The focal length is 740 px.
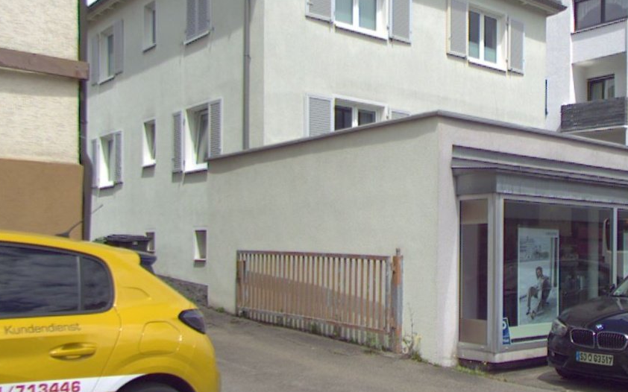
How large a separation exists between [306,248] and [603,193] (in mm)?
4451

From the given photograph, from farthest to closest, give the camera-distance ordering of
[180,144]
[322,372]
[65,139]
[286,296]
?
[180,144], [286,296], [322,372], [65,139]

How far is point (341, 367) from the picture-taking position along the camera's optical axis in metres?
8.66

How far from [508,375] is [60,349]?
5903 mm

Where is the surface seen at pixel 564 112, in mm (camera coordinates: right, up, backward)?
(9217, 2963, -26739)

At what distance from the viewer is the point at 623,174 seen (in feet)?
38.3

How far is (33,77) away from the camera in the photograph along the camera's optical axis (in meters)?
6.47

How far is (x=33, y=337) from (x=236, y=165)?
935cm

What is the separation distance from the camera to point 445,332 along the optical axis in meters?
9.10

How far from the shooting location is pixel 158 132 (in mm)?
18583

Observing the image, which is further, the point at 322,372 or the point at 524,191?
the point at 524,191

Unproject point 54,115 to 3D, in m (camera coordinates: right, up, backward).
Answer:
(-2.15, 0.63, -6.53)

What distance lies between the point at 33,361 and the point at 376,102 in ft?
42.8

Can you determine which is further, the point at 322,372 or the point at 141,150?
the point at 141,150

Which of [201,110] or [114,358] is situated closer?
[114,358]

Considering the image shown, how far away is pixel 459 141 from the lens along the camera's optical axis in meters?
9.39

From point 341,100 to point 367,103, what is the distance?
728mm

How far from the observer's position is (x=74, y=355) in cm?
411

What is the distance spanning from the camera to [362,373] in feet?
26.9

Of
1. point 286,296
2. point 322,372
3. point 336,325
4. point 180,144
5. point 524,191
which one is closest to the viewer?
point 322,372

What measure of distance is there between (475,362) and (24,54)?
5.97 metres

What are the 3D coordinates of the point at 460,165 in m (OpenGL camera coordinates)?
(1.85, 0.36, -9.19)

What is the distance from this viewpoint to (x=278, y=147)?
481 inches
